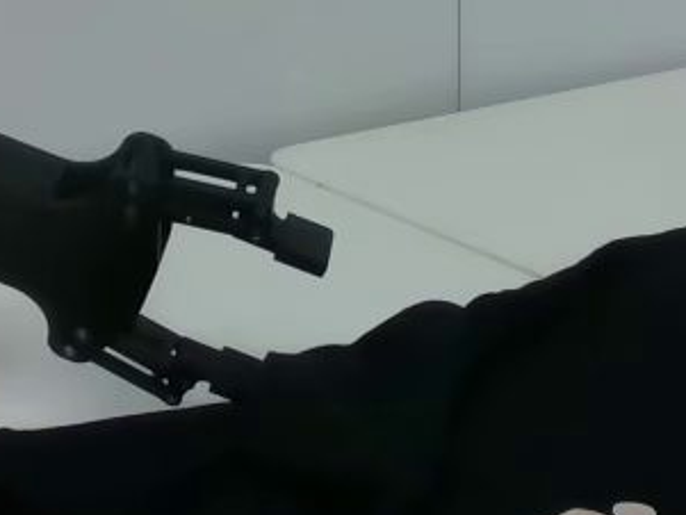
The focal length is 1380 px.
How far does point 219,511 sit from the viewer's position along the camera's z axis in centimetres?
46.4

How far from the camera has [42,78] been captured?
850 millimetres

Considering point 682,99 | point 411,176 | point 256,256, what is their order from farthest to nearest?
point 682,99 > point 411,176 > point 256,256

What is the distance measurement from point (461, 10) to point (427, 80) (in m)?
0.058

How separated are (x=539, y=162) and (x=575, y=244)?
0.161 metres

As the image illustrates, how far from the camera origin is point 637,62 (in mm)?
1112

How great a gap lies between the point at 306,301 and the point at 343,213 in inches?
5.53

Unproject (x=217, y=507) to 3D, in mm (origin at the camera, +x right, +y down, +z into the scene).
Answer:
(-42, 83, 466)

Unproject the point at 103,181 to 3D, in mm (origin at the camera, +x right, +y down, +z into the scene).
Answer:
(-83, -26, 476)

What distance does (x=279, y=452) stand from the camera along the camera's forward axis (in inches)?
19.34

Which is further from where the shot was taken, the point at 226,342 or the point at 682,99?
the point at 682,99

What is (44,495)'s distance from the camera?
1.515 ft

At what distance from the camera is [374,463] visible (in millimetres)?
493

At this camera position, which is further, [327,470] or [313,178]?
[313,178]

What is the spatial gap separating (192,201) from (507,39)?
60.0cm

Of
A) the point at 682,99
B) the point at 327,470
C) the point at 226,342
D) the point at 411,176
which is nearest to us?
the point at 327,470

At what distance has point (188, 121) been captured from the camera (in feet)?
3.001

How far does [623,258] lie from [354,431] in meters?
0.231

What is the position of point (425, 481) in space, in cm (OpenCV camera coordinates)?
(2.8, 7.7, 48.2)

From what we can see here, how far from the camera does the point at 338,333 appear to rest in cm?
62.3

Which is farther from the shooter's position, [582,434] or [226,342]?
[226,342]

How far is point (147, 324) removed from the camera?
19.86 inches

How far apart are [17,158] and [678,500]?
0.839 feet
